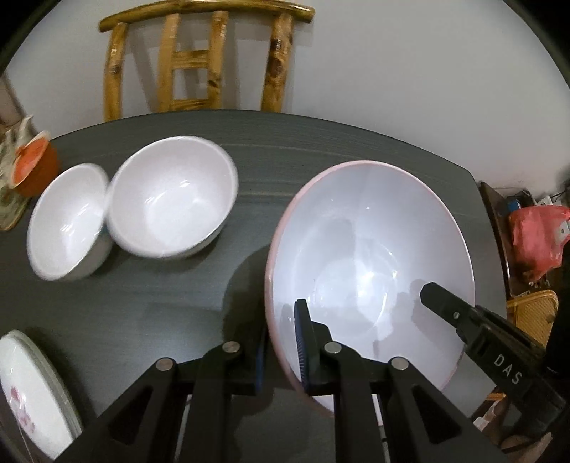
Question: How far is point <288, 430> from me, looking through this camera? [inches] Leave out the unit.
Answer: 6.4

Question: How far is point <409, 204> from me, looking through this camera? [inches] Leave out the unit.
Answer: 5.1

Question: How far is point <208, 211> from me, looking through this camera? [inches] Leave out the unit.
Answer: 8.0

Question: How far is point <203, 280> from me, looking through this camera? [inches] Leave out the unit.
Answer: 7.7

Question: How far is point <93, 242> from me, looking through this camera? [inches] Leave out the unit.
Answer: 4.8

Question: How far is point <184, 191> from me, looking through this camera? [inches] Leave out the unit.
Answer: 7.8

